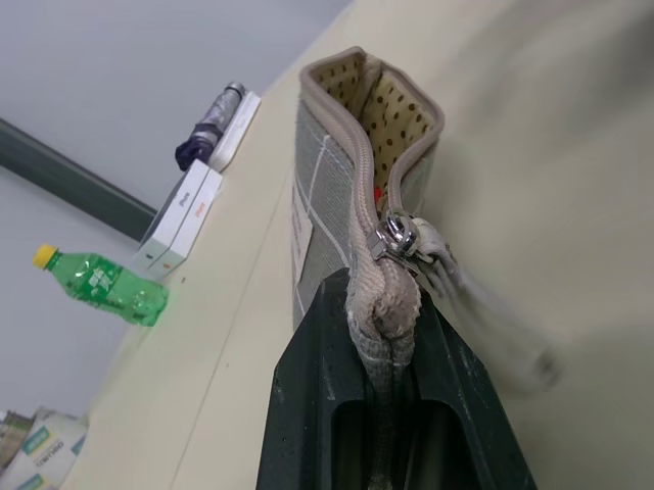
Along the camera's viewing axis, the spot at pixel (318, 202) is 13.7 centimeters out.
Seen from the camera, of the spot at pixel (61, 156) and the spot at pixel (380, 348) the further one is the spot at pixel (61, 156).
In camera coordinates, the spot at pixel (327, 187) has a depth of 13.1 centimeters.
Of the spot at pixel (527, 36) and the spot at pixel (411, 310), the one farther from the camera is the spot at pixel (527, 36).
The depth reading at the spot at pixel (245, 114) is 73.9 centimeters.
